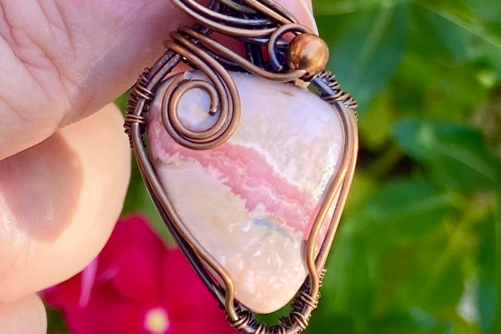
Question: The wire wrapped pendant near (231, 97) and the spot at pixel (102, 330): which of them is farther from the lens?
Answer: spot at pixel (102, 330)

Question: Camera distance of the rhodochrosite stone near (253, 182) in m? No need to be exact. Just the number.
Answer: 0.13

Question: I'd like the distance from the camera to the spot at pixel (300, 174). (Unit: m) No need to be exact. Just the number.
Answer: 0.13

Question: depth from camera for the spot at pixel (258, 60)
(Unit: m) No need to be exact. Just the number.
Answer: 0.14

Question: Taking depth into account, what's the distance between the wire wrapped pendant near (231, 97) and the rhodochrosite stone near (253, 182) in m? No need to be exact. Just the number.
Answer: 0.01

